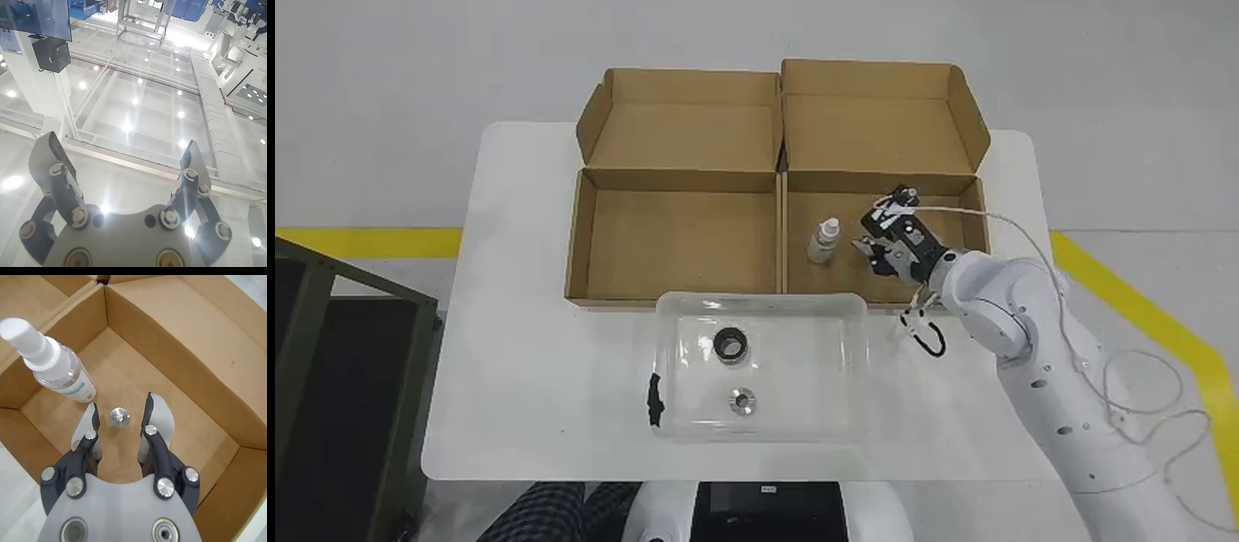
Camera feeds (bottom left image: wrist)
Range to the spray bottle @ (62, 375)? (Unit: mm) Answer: Close to 88 millimeters.
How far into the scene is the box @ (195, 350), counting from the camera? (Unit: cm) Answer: Looks like 14.1 centimeters.
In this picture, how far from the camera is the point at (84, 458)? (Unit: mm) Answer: Looks like 71 millimeters.
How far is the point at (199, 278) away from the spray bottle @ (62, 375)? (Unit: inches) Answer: It's about 13.2 inches.
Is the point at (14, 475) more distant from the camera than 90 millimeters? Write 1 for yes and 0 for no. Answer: 1
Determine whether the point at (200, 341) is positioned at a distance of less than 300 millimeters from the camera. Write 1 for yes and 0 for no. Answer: 1
